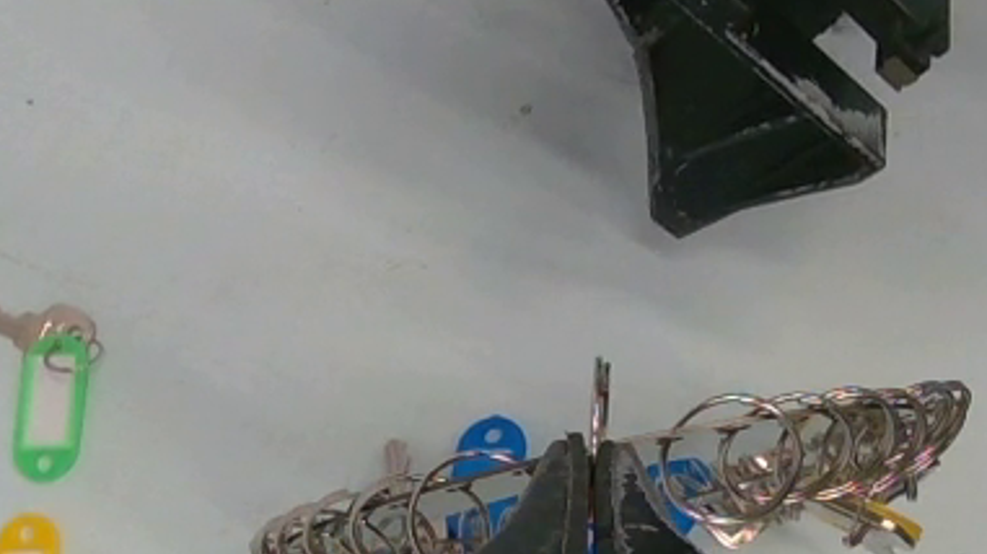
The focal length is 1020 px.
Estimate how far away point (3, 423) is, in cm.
33.3
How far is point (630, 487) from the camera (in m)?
0.123
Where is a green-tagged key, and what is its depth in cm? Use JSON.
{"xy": [60, 361], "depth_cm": 33.6}
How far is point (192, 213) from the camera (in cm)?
34.9
